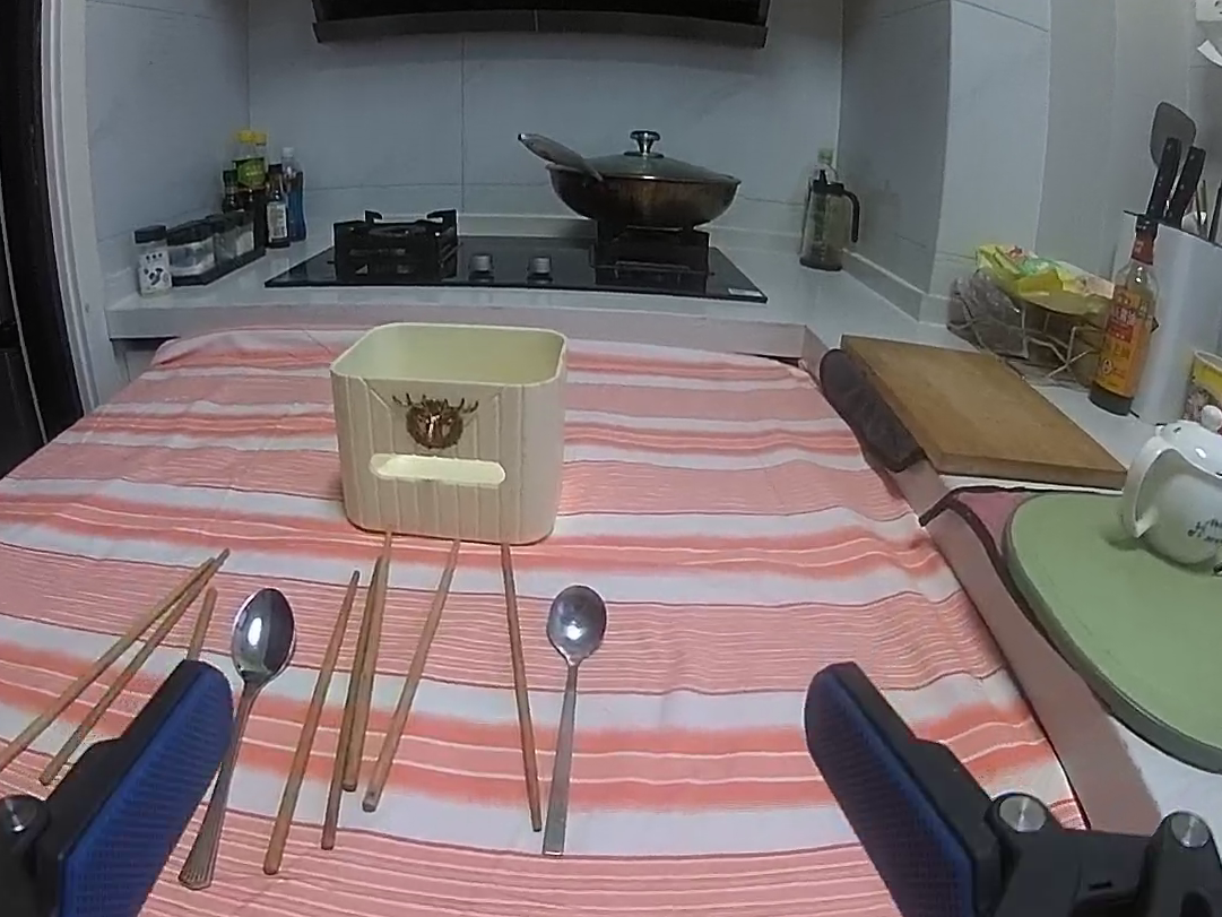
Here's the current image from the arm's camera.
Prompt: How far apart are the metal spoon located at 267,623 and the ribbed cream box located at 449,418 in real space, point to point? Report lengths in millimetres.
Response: 178

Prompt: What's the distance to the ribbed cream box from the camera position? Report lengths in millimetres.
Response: 460

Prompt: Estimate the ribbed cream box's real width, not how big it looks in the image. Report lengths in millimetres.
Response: 160

